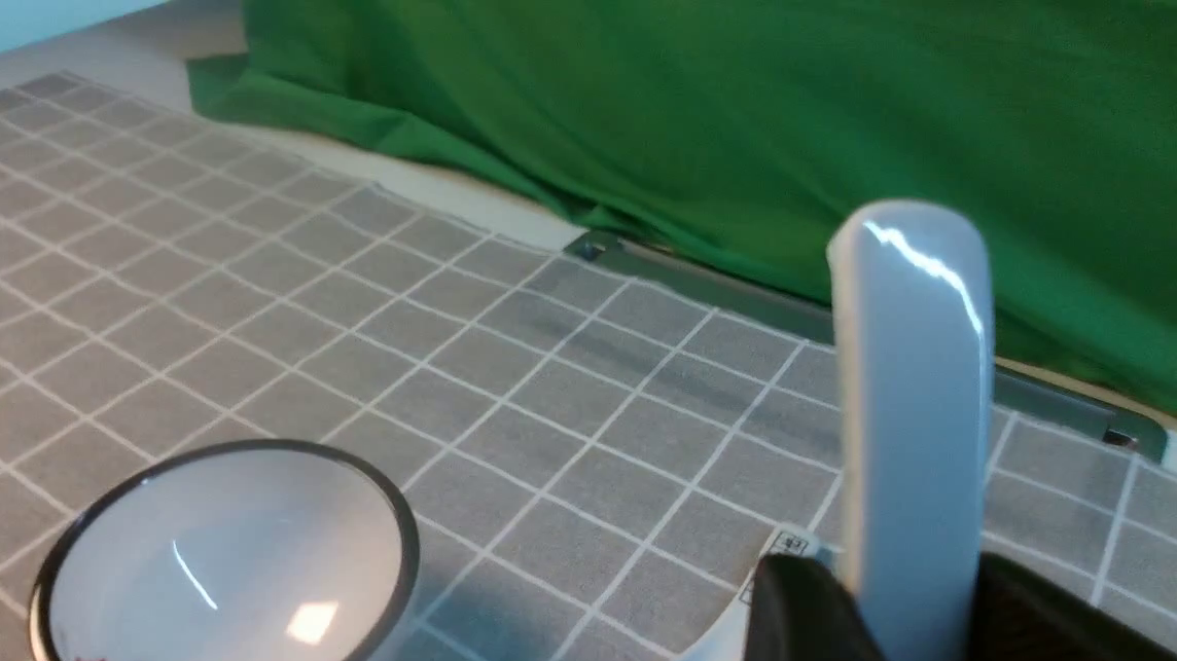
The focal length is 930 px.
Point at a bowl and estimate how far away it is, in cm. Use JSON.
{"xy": [223, 589], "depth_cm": 31.3}
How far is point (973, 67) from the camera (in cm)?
40.1
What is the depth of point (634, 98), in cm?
50.3
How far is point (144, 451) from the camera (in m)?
0.399
